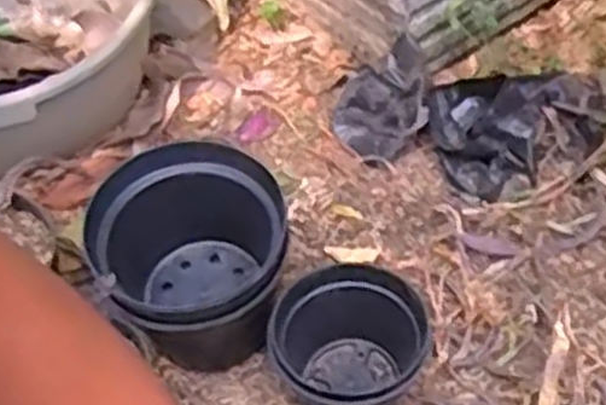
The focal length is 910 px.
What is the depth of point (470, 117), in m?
0.944
